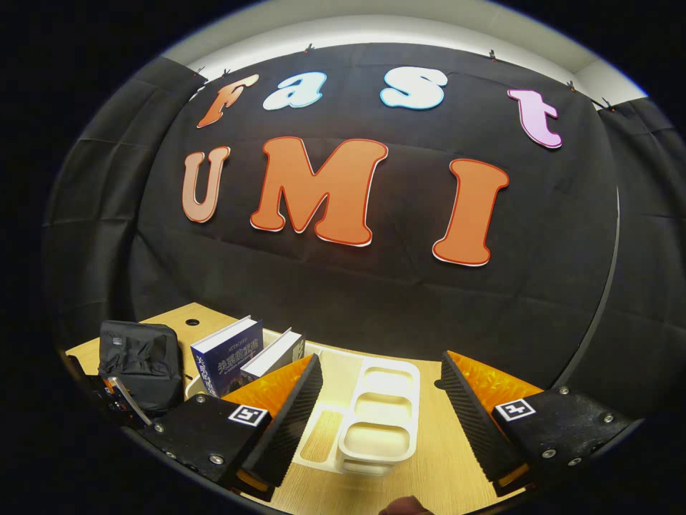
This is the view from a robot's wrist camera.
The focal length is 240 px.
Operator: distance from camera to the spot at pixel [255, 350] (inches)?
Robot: Roughly 15.3 inches from the viewpoint.
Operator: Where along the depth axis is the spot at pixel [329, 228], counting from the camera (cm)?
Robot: About 62.5 centimeters.
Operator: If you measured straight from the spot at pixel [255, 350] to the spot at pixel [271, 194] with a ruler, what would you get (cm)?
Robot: Best guess: 50.0 centimeters.
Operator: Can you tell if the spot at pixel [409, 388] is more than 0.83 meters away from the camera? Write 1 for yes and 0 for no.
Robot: 0
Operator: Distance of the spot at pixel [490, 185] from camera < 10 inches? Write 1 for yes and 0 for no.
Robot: 0
